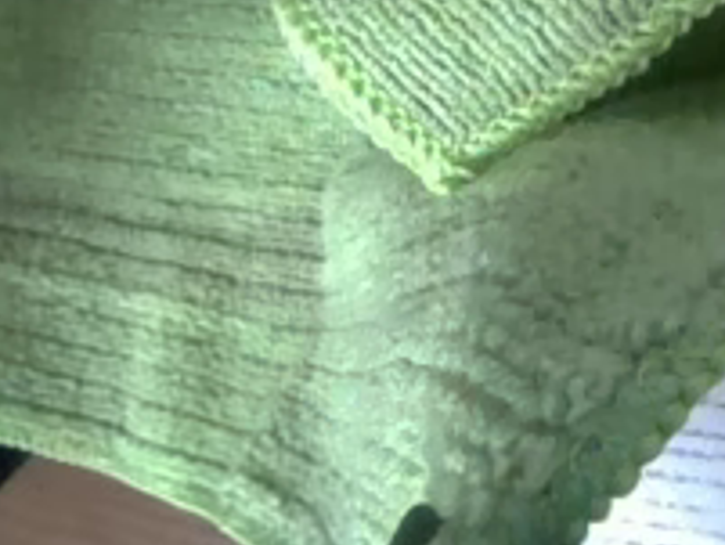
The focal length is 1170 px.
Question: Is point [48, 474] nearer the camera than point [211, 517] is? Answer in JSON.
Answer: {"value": false}

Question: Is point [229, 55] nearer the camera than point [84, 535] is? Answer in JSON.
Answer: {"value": true}

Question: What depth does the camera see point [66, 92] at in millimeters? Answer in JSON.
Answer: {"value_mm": 267}

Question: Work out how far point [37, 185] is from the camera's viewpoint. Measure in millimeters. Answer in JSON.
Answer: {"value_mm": 273}

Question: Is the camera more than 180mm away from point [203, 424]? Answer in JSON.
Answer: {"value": true}

